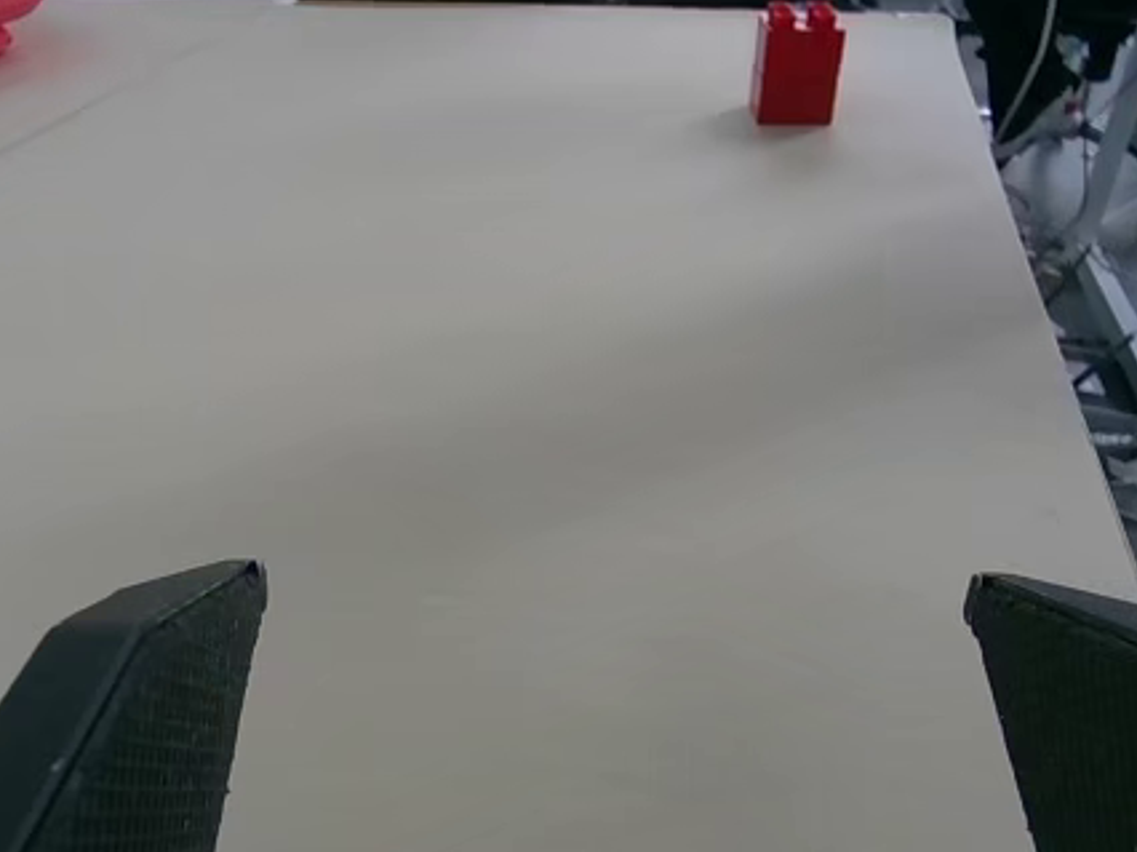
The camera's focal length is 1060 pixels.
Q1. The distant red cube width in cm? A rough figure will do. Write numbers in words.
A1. four centimetres

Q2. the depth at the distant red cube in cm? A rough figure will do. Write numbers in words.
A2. forty-five centimetres

